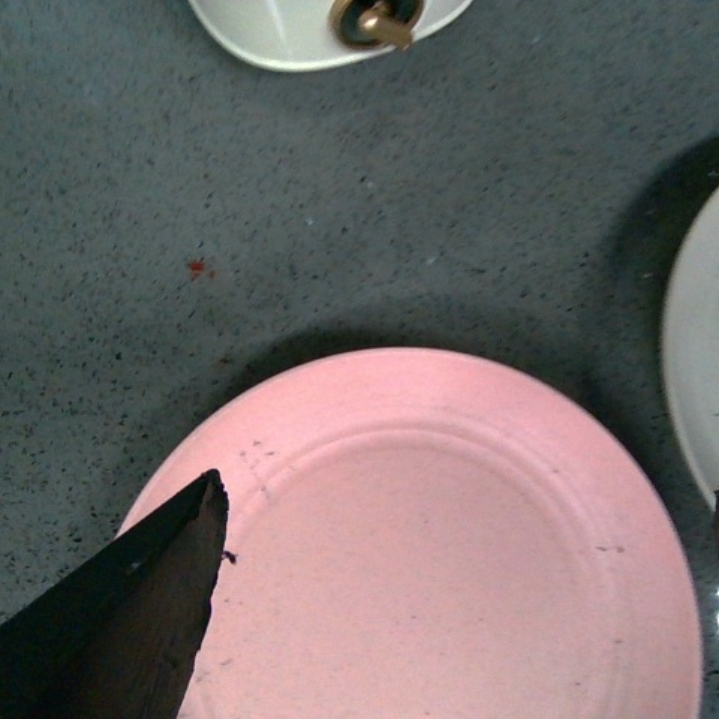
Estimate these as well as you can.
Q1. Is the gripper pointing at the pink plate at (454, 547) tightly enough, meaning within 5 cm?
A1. nope

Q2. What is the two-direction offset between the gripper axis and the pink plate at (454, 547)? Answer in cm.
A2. 0.8 cm right, 12.1 cm down

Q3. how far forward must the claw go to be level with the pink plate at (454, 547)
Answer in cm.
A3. 10.2 cm

